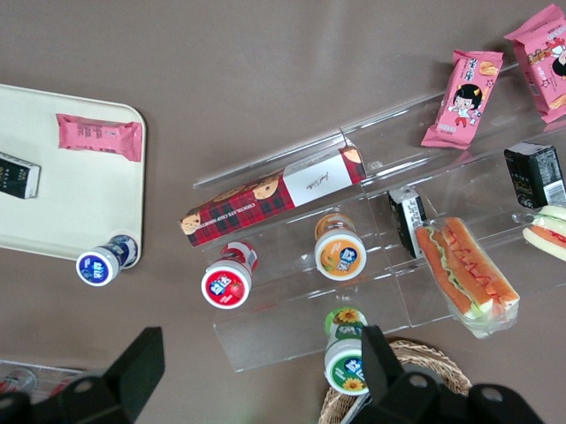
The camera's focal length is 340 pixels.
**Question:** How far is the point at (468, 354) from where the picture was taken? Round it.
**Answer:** Depth: 58 cm.

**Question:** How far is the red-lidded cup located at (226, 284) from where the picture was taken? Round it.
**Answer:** Depth: 38 cm.

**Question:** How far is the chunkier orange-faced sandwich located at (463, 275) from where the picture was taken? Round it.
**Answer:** Depth: 30 cm.

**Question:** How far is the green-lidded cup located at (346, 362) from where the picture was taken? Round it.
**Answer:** Depth: 33 cm.

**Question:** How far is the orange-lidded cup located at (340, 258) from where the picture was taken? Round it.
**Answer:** Depth: 36 cm.

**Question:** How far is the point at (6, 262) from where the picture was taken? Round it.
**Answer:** Depth: 59 cm.

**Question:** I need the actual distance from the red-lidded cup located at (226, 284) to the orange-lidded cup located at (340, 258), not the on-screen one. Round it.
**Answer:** About 13 cm, straight-line.

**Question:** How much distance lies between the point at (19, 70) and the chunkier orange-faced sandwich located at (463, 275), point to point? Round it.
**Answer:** My estimate is 65 cm.

